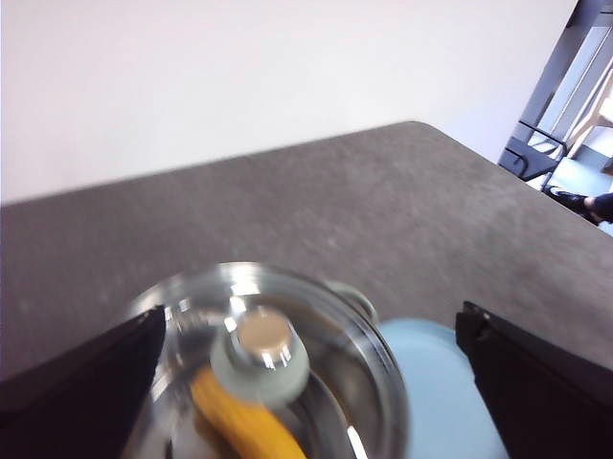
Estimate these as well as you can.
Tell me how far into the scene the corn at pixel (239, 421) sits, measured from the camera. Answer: approximately 14.4 in
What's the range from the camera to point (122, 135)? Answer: approximately 27.6 in
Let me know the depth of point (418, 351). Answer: approximately 22.0 in
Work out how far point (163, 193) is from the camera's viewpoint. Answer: approximately 28.7 in
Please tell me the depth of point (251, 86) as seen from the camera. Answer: approximately 31.6 in
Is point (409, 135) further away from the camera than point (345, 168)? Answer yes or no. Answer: yes
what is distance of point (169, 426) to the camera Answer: approximately 15.5 in
